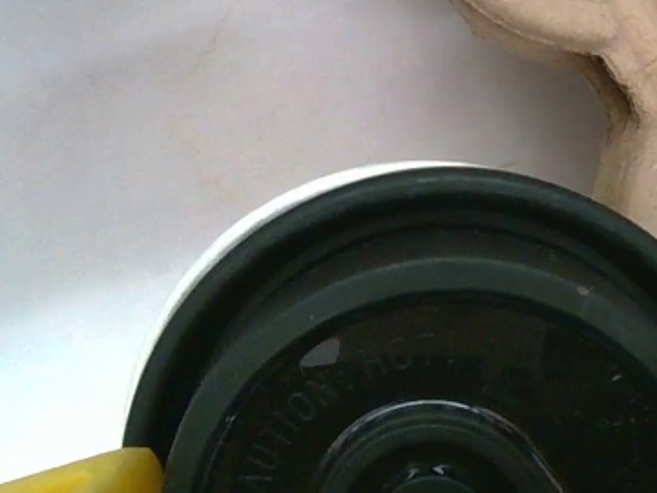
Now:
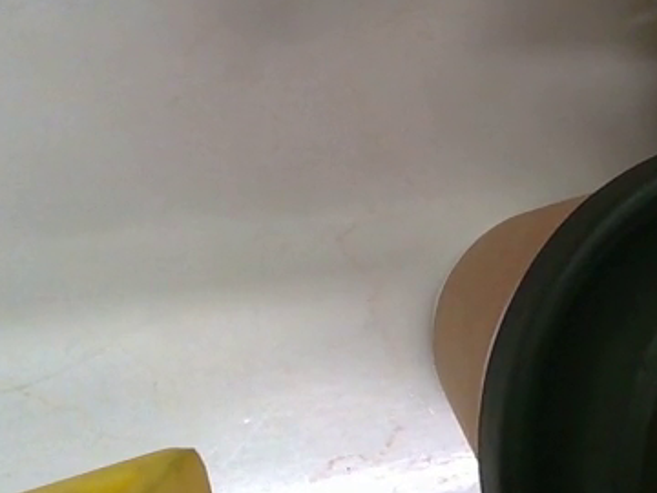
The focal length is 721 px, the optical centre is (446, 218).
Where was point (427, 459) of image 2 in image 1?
hidden
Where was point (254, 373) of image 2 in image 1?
hidden
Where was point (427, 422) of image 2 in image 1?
hidden
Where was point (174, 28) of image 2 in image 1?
[10, 130]
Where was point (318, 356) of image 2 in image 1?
hidden
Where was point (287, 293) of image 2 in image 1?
hidden
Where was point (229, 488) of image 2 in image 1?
out of view
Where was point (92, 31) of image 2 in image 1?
out of view
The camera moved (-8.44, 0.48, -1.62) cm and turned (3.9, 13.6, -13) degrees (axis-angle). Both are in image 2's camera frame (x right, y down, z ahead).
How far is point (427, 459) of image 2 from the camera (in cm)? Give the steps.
Same point in image 1: hidden, so can't triangulate
Estimated depth ≈ 19.5 cm
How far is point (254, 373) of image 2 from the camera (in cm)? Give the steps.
Same point in image 1: hidden, so can't triangulate
Estimated depth ≈ 18.4 cm
